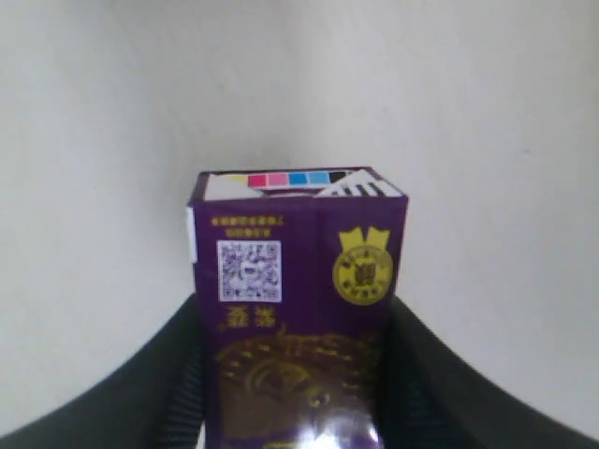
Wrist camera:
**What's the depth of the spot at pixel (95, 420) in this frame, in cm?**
about 6.4 cm

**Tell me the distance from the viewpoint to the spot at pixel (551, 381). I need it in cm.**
about 19.9 cm

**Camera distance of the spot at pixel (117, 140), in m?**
about 0.153 m

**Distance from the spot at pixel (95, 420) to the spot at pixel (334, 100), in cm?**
about 12.2 cm

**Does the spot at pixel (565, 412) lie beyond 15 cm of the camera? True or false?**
true

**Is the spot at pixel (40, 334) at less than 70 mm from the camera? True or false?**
false

